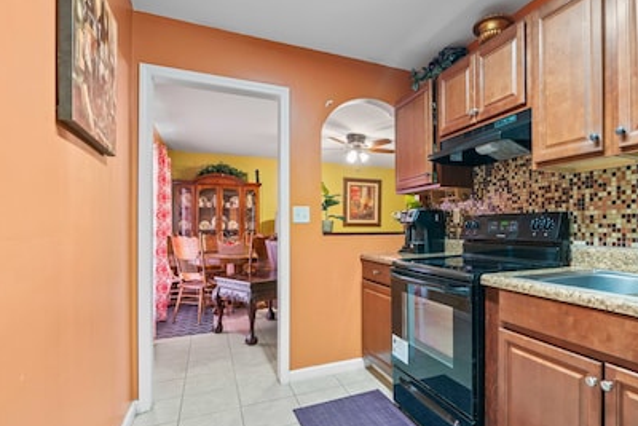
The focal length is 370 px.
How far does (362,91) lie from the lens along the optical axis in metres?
2.89

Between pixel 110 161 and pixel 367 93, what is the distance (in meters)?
1.77

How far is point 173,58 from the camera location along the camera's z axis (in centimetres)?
253

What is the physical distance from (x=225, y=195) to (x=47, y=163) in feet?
16.8

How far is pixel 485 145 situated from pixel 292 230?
138cm

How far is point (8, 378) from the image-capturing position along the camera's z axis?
0.96m

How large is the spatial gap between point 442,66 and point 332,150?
3.79 metres

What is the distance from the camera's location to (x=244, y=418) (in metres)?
2.16

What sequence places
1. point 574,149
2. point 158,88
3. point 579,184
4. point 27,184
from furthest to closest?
1. point 158,88
2. point 579,184
3. point 574,149
4. point 27,184

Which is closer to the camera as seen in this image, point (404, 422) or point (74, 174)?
point (74, 174)

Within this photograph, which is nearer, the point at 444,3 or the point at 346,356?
the point at 444,3

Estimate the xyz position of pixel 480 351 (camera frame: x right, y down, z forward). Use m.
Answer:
(0.68, 0.58, 1.43)

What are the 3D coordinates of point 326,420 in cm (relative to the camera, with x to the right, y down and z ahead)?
(6, 115, 204)

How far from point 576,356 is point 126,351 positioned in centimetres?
223

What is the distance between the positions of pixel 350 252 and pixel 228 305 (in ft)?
9.53

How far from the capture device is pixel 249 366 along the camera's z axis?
2992 mm

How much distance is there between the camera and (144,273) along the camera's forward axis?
7.94ft

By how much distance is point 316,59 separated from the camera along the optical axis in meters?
2.76

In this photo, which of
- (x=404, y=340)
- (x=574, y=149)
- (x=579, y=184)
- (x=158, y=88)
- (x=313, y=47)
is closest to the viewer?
(x=574, y=149)

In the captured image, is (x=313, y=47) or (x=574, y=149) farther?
(x=313, y=47)

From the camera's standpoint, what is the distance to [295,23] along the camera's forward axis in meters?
2.44

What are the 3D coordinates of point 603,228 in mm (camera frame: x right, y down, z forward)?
(1341, 75, 1531)

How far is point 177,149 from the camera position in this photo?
626 cm
